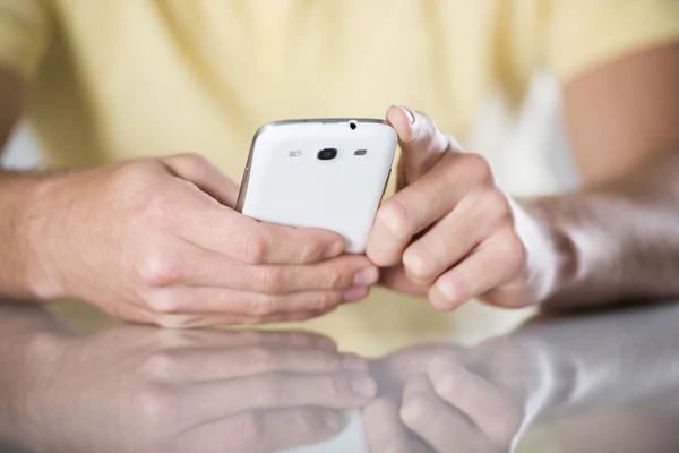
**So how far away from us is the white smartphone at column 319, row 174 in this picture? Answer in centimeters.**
55.0 centimeters

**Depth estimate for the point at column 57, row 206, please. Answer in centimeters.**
61.7 centimeters

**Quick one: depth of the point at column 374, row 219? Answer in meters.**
0.580 meters

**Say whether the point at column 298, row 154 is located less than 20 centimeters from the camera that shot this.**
Nope

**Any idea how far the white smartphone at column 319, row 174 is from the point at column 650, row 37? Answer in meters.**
0.346 meters

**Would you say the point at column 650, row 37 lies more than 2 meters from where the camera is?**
Nope

